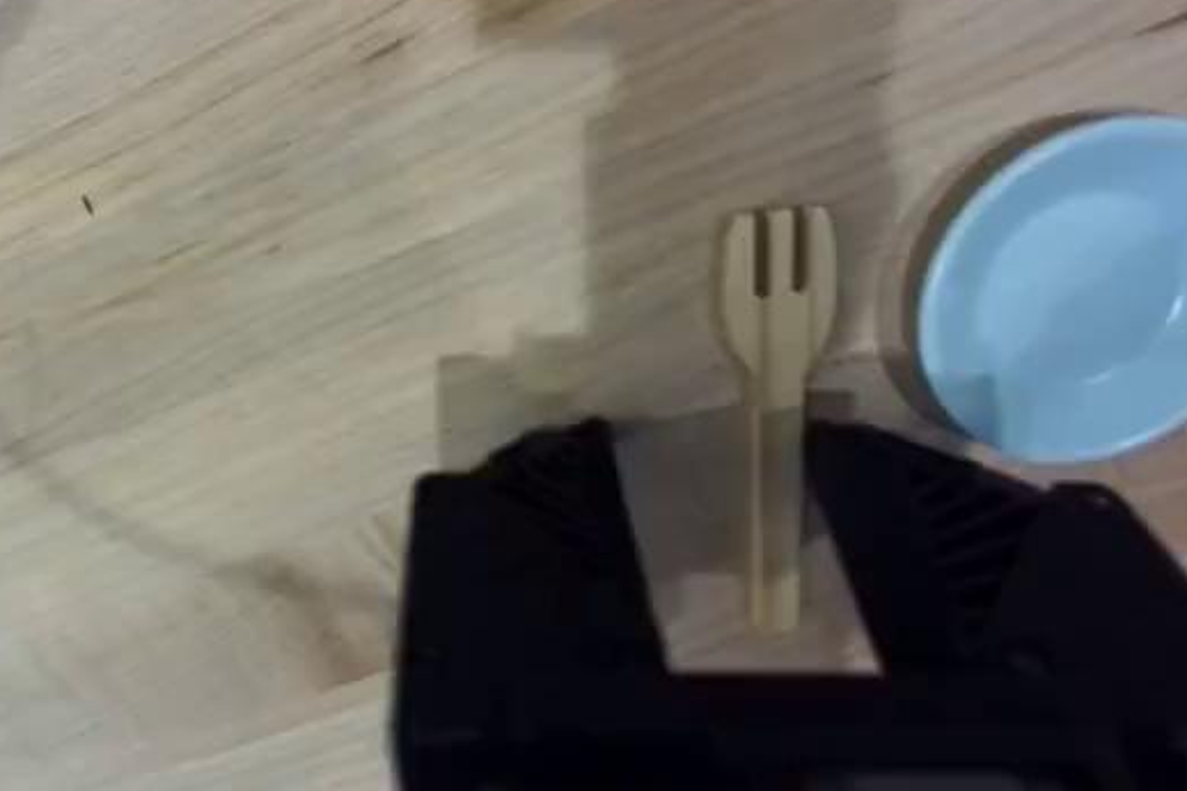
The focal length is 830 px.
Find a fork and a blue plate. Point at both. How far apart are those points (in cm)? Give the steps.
Fork: at (777, 248), depth ≈ 18.8 cm
Blue plate: at (1087, 322), depth ≈ 19.5 cm
Difference in the image plane ≈ 7.6 cm
Depth difference = 19.5 - 18.8 = 0.7 cm
Total distance = √(difference in the image plane² + depth difference²) = √(7.6² + 0.7²) = 7.6 cm
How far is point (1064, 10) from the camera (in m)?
0.175
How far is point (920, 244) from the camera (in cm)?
19.0
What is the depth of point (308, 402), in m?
0.205
